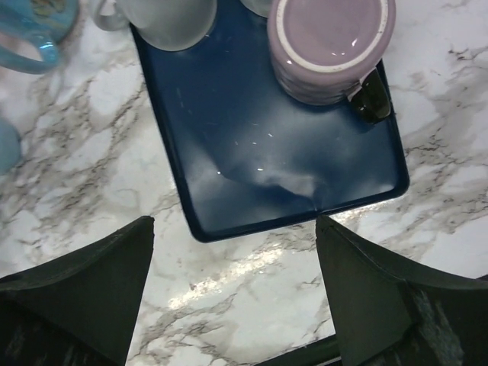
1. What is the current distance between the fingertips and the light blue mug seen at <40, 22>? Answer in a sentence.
I estimate 28.1 cm.
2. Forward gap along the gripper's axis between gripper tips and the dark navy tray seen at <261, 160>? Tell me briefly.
The dark navy tray seen at <261, 160>: 12.7 cm.
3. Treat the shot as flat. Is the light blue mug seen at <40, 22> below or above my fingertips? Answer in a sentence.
In the shot, the light blue mug seen at <40, 22> is above the fingertips.
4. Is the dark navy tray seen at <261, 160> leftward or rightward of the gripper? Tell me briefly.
Looks like right.
